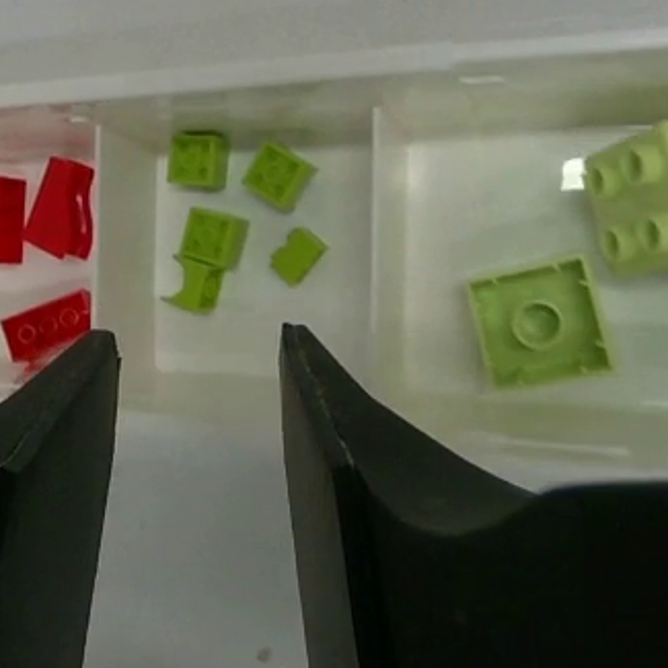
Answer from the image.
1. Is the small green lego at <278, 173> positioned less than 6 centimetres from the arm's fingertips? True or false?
False
